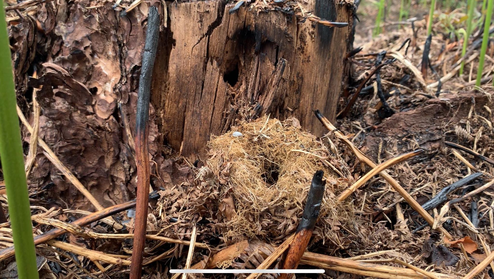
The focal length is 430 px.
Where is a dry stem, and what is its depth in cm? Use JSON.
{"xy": [381, 173], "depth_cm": 32.1}
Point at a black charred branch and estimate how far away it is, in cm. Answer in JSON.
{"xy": [447, 191], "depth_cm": 34.9}
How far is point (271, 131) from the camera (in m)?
0.31
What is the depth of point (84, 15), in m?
0.34
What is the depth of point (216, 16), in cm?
32.9
